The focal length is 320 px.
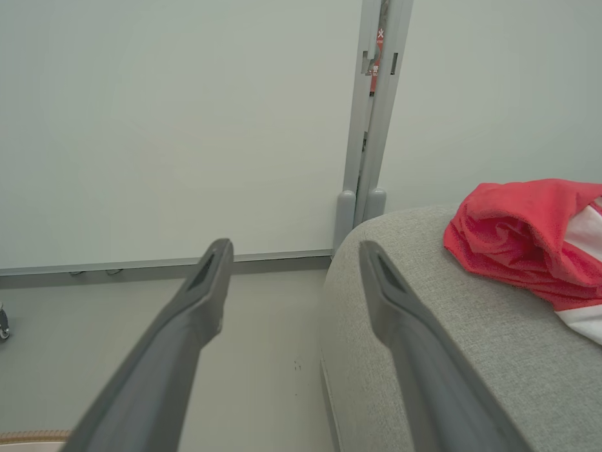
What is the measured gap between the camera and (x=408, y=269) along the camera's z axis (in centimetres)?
32.8

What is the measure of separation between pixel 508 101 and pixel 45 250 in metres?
1.033

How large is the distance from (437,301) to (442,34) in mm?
504

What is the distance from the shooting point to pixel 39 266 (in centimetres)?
68.8

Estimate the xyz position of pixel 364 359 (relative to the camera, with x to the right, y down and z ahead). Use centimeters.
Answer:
(6.3, 13.2, 30.4)

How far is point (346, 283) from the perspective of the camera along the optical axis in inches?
15.04

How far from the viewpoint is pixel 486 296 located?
276mm

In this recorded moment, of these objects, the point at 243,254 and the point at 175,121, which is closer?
the point at 175,121

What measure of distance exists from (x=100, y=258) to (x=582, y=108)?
1100 mm

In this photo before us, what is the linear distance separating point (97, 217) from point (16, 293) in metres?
0.343

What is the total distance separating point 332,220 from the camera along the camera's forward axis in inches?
29.12

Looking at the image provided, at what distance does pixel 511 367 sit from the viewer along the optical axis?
223mm

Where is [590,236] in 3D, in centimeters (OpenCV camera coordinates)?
(21.4, 0.8, 23.3)

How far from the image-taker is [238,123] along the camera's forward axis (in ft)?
1.961

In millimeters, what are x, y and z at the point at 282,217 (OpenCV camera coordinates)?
(-42, -20, 716)

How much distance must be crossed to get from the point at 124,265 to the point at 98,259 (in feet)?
0.193

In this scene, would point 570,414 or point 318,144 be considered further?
point 318,144

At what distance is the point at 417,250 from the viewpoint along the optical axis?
1.134ft

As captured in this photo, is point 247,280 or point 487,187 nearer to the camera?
point 487,187

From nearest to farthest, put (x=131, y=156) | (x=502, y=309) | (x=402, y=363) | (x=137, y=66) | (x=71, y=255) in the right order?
(x=402, y=363) → (x=502, y=309) → (x=137, y=66) → (x=131, y=156) → (x=71, y=255)

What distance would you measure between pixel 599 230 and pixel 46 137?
77.8cm

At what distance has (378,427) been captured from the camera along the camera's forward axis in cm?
26.2

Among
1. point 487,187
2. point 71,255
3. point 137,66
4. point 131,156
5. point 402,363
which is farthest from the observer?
point 71,255
